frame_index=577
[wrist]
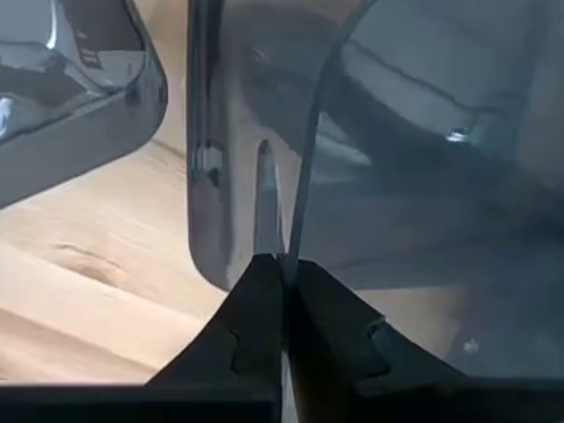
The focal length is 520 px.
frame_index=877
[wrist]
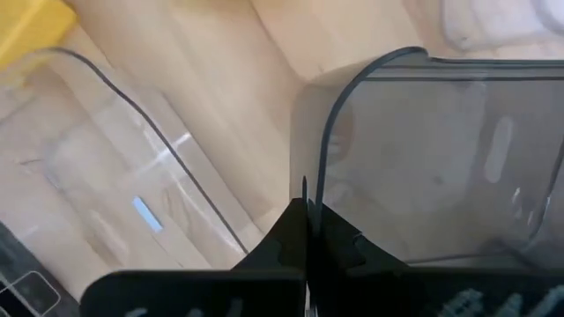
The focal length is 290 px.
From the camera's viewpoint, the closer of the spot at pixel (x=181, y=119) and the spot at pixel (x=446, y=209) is the spot at pixel (x=446, y=209).
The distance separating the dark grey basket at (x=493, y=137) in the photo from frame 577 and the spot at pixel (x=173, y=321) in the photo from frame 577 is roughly twenty-one centimetres.
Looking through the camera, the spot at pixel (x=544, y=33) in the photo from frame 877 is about twenty-six centimetres away.
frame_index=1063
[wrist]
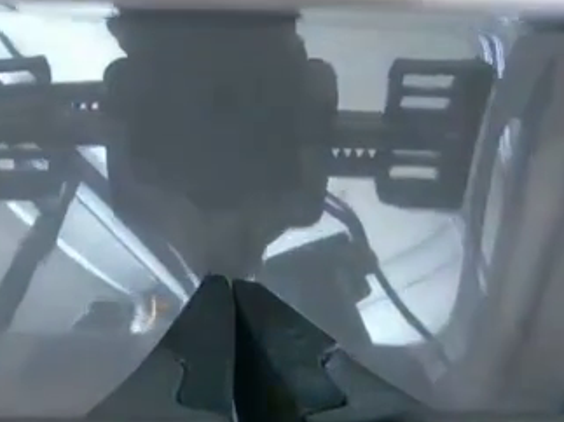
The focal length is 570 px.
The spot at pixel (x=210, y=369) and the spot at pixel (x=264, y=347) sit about one centimetre from each other.
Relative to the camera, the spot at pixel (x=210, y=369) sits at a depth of seven centimetres.
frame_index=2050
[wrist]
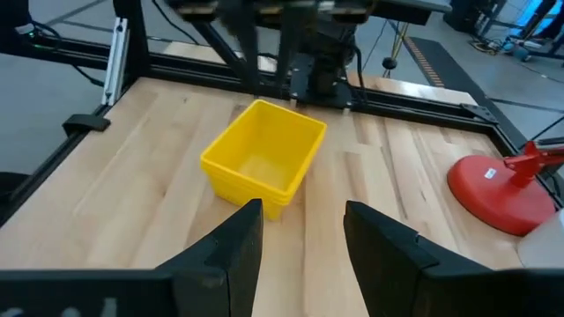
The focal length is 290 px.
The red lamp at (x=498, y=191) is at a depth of forty-three centimetres.
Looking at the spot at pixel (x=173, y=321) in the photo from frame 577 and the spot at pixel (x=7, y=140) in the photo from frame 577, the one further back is the spot at pixel (x=173, y=321) in the photo from frame 577.
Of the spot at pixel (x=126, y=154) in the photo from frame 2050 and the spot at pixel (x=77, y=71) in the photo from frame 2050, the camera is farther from the spot at pixel (x=77, y=71) in the photo from frame 2050.
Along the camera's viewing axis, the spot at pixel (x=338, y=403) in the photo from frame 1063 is six centimetres out.
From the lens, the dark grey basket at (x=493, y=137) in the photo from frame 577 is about twenty-seven centimetres away.
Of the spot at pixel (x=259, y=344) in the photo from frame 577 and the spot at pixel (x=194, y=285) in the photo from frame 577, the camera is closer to the spot at pixel (x=259, y=344) in the photo from frame 577.
